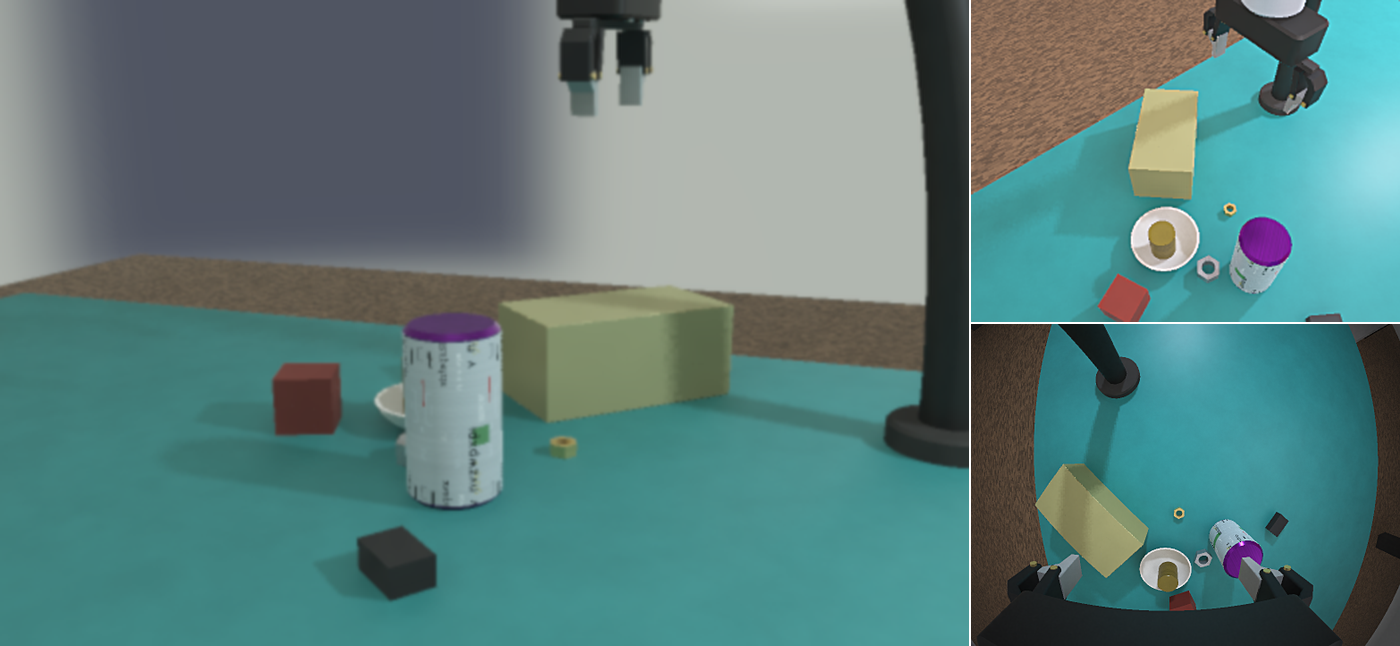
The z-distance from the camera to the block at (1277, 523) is 37.5 cm.
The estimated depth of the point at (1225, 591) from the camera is 40.6 cm.
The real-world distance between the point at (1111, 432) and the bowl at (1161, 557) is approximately 27.3 cm.
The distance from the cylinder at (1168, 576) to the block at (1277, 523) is 24.6 cm.
